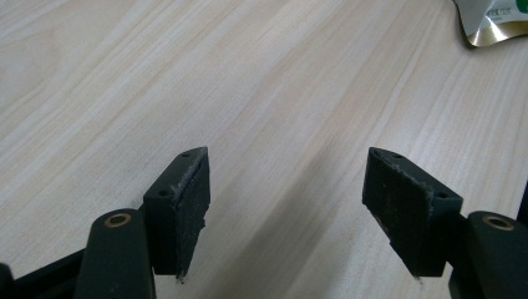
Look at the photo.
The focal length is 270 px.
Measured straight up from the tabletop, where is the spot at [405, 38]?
Approximately 0 mm.

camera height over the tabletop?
Approximately 124 mm.

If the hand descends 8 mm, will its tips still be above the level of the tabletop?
Yes.

